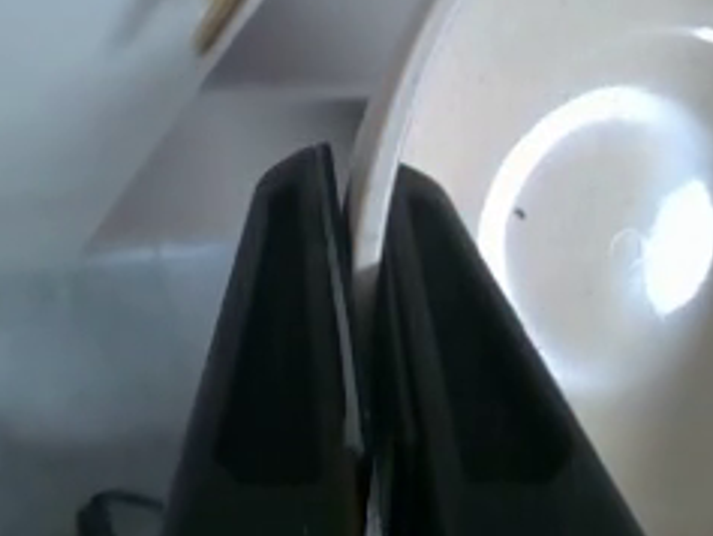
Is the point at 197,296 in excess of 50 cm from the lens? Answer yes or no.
Yes.
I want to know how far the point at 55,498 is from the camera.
88.3 cm.
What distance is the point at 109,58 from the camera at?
47.3 cm.
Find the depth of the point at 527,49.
15.4 cm.
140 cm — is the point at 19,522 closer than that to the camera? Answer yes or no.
Yes.
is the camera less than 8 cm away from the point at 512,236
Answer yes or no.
No.
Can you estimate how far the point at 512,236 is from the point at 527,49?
3.3 cm.
